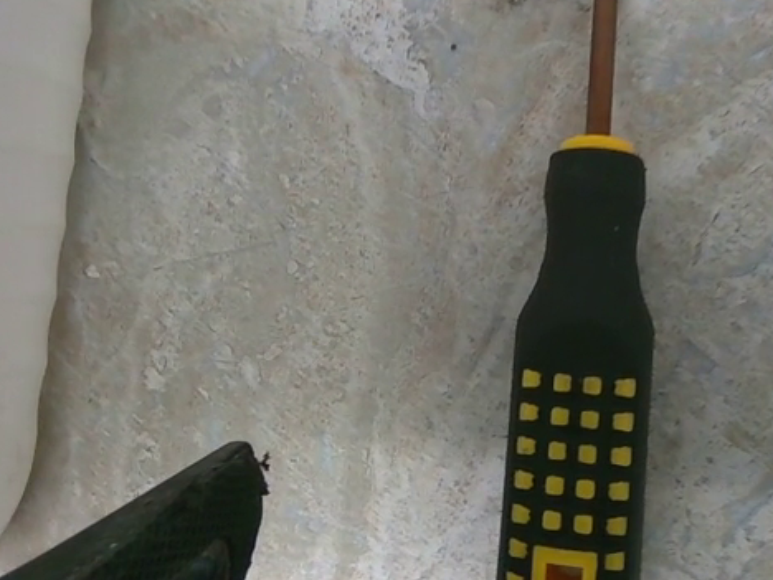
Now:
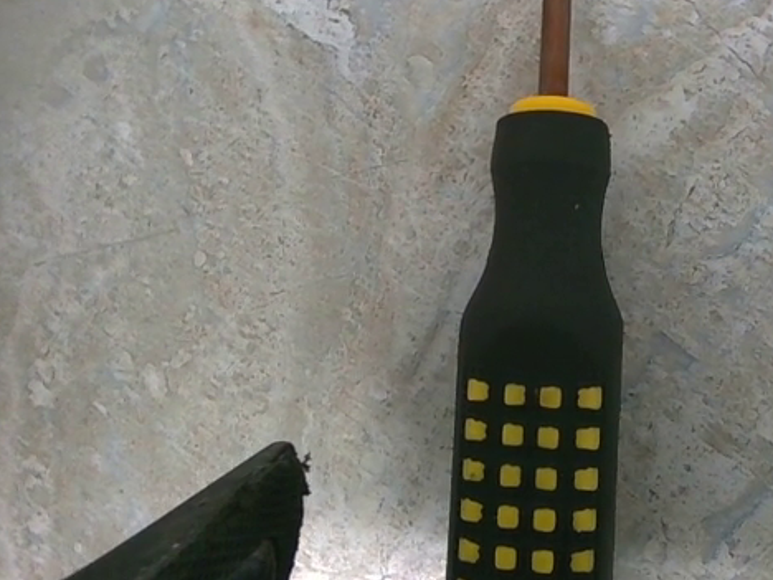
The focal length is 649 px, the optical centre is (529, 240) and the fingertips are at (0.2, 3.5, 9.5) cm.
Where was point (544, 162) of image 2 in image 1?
[589, 190]
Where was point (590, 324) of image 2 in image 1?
[627, 326]
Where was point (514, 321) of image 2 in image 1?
[563, 321]
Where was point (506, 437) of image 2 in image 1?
[554, 418]
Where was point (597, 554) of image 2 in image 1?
[629, 520]
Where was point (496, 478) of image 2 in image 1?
[545, 452]
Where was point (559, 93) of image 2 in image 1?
[602, 132]
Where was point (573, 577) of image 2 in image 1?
[609, 539]
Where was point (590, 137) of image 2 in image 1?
[629, 171]
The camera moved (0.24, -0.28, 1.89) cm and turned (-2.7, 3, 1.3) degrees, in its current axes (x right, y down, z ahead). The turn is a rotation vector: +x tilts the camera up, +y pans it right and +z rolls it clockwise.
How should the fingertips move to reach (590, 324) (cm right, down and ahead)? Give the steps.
In image 1: (627, 326)
Lens distortion: small
With the camera's turn undone = (627, 326) rotated by (2.7, -3, -1.3) degrees = (594, 293)
Disparity in y = 293 - 324 = -31 px
Pixels from centre = 293 - 240 = 53 px
Depth = (focal length · move down - pixels from centre · move ahead) / disparity = (649 · (-0.28) - 53 · 1.89) / (-31) = (-181.72 - 100.17) / (-31) = -281.89 / (-31) = 9.1 cm
Right of the camera = (x - centre x) · depth / focal length = (590 - 529) · 9.1 / 649 = 0.9 cm
Down from the camera = (y - centre y) · depth / focal length = (324 - 240) · 9.1 / 649 = 1.2 cm
From the fingertips = (right, down, depth) - fingertips = (0.9, 1.2, 9.1) - (0.2, 3.5, 9.5) = (0.7, -2.3, -0.4) cm
Between the fingers? no
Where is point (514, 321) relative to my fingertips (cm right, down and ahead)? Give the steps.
In image 1: (563, 321)
Lens distortion: small
With the camera's turn undone = (563, 321) rotated by (2.7, -3, -1.3) degrees = (530, 290)
Disparity in y = 290 - 321 = -31 px
Pixels from centre = 290 - 240 = 50 px
Depth = (focal length · move down - pixels from centre · move ahead) / disparity = (649 · (-0.28) - 50 · 1.89) / (-31) = (-181.72 - 94.5) / (-31) = -276.22 / (-31) = 8.9 cm
Right of the camera = (x - centre x) · depth / focal length = (514 - 529) · 8.9 / 649 = -0.2 cm
Down from the camera = (y - centre y) · depth / focal length = (321 - 240) · 8.9 / 649 = 1.1 cm
From the fingertips = (right, down, depth) - fingertips = (-0.2, 1.1, 8.9) - (0.2, 3.5, 9.5) = (-0.4, -2.4, -0.6) cm
Between the fingers? no
